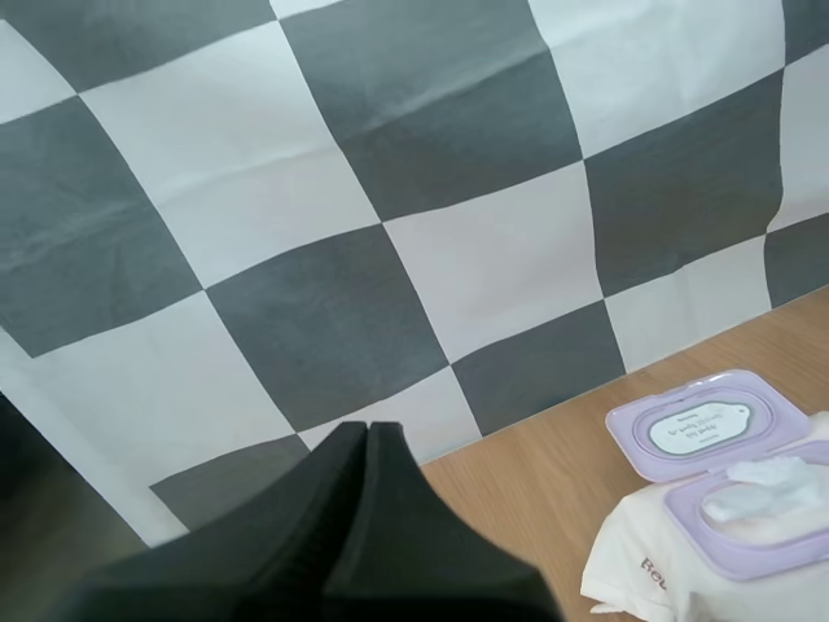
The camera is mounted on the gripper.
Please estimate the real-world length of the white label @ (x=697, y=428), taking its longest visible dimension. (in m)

The estimated length of the white label @ (x=697, y=428) is 0.067 metres.

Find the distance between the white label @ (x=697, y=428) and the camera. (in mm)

The range from the camera to the white label @ (x=697, y=428) is 326 millimetres.

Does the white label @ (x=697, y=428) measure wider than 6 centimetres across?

No.

